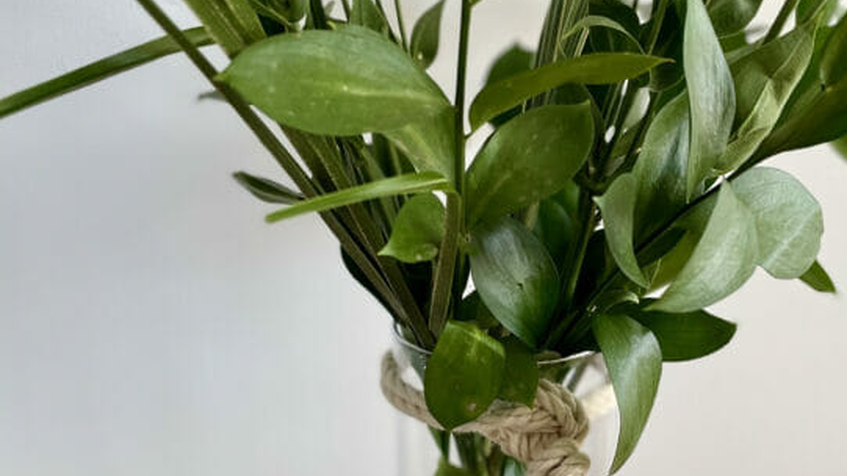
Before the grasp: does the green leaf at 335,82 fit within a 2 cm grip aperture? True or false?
false

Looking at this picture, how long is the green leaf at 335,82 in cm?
Approximately 8.2 cm.

